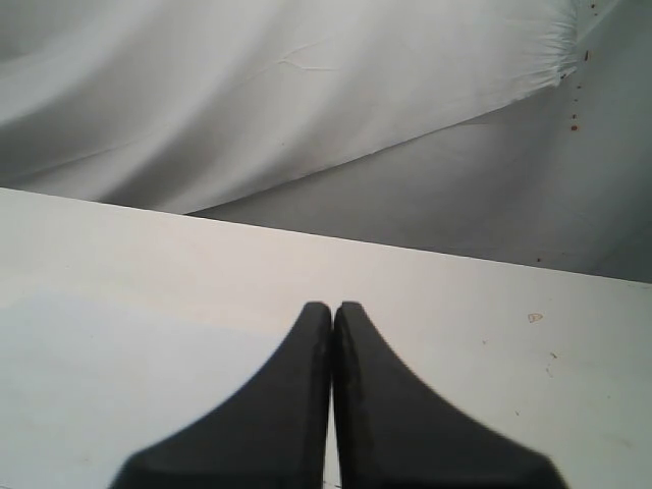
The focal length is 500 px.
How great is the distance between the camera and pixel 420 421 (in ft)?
0.22

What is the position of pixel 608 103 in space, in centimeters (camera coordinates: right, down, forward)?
(45.4, -19.5, 81.2)

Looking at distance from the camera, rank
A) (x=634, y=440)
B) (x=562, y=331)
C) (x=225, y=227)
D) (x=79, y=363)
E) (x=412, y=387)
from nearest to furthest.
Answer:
(x=412, y=387) → (x=634, y=440) → (x=79, y=363) → (x=562, y=331) → (x=225, y=227)

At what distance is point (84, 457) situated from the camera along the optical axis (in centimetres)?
37.0

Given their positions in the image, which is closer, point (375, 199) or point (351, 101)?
point (351, 101)

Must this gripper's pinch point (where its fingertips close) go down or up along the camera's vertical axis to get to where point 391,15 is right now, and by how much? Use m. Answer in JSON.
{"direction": "up", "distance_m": 0.387}

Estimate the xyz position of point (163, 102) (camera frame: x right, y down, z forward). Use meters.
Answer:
(-0.341, -0.259, 1.065)

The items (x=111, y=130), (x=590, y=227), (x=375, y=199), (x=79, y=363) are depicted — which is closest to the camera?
(x=79, y=363)

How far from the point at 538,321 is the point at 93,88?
990 mm

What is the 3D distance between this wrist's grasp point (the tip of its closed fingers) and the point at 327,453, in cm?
29.6

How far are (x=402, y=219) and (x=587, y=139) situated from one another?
1.151 feet

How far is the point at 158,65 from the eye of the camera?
1.03 m

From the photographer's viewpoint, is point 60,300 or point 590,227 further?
point 590,227

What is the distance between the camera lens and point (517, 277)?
25.95 inches

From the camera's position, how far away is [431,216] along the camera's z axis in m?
0.98

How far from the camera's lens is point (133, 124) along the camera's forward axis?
111.0 centimetres

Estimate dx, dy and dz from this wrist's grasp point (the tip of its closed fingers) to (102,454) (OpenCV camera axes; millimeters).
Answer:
(-165, 135, 252)

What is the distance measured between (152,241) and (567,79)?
0.70 metres

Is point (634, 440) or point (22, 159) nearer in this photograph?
point (634, 440)

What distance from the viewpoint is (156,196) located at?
1.18 metres

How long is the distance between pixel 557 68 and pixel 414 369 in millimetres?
582

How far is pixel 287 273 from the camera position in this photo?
651mm

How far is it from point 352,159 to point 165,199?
475mm

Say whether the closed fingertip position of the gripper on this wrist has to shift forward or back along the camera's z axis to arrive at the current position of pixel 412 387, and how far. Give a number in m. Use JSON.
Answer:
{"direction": "back", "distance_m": 0.042}

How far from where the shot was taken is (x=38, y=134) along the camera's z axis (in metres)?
1.19

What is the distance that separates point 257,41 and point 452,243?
539mm

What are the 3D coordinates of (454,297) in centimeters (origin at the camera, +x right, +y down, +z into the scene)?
(15.6, 8.8, 60.5)
